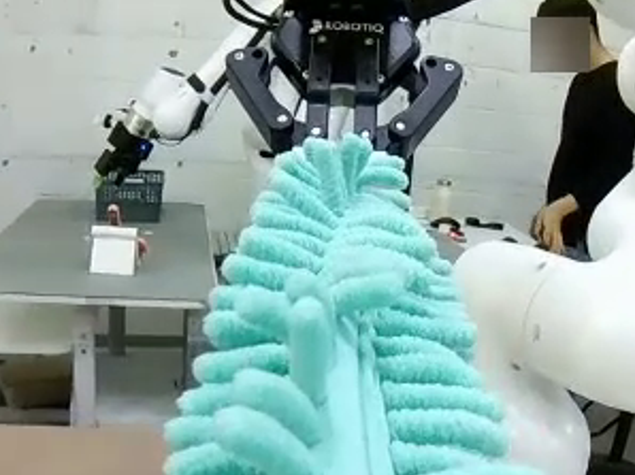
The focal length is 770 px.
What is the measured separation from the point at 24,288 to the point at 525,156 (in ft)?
8.46

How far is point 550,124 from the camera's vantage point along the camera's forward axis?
3.54 m

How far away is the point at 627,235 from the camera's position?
667 millimetres

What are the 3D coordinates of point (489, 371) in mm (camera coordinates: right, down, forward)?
(160, 122, 699)

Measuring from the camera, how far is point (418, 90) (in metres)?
0.42

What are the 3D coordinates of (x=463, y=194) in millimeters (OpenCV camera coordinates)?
(668, -203, 3502)

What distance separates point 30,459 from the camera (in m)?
0.73

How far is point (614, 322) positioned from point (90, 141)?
2.84 m

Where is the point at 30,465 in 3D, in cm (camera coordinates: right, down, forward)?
(-28.8, 22.5, 71.4)

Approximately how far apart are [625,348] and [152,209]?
1820 millimetres

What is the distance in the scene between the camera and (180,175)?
315.1 centimetres

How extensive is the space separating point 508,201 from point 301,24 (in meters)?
3.27

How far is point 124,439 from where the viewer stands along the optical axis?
0.80 meters

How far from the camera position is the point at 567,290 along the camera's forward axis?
0.65 metres

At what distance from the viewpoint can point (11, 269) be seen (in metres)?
1.71

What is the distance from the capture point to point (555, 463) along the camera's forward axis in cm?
66.7
